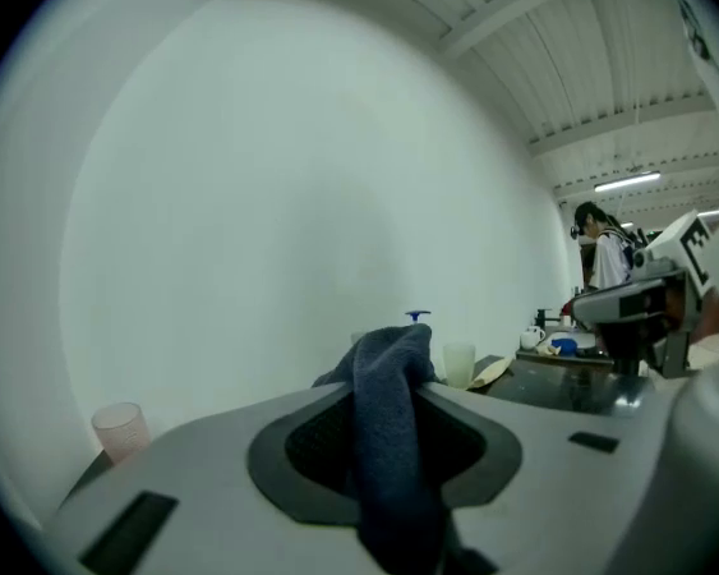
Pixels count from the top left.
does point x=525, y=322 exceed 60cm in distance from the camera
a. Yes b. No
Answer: a
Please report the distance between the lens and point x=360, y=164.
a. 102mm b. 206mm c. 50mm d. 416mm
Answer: d
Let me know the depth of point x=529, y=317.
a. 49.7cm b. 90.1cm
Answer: b
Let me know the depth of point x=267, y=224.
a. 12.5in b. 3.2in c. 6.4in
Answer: a
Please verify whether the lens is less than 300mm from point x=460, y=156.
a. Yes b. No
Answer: b
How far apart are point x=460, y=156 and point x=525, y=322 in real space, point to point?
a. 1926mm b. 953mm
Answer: b
